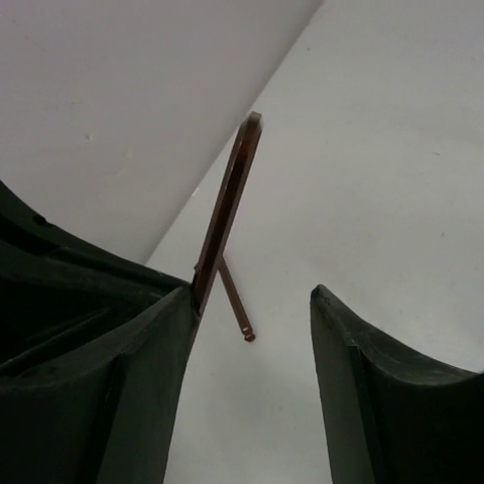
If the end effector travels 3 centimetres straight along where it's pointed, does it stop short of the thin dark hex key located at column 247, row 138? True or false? True
